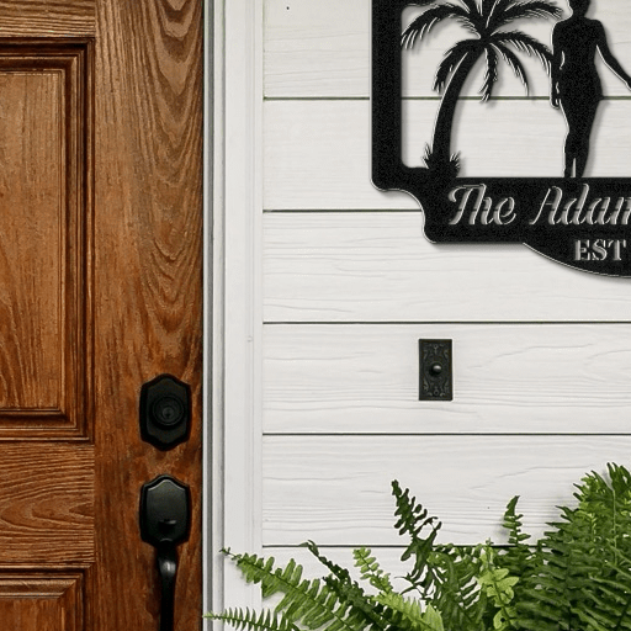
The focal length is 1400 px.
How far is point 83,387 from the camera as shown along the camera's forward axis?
209 centimetres

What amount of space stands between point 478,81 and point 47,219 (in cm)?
66

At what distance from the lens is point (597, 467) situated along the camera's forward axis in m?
2.05

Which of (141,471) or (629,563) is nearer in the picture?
(629,563)

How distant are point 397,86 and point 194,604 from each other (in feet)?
2.69

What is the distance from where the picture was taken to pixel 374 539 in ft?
6.75

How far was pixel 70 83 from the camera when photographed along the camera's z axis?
6.72 feet

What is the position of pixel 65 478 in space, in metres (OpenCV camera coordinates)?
(-0.37, 0.24, 2.10)

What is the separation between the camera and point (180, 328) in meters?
2.09

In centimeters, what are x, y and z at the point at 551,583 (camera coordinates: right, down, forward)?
(29, 32, 177)

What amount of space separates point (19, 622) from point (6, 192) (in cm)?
63

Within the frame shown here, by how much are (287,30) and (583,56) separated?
1.40ft

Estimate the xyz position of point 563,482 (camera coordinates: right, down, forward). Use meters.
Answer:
(0.35, 0.23, 2.06)

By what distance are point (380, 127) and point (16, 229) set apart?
1.83 ft

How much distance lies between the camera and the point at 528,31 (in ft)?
6.52

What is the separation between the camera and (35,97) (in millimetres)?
2043

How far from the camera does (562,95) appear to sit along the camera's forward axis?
2003mm

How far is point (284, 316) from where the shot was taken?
202 cm

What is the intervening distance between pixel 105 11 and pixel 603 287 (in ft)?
2.72
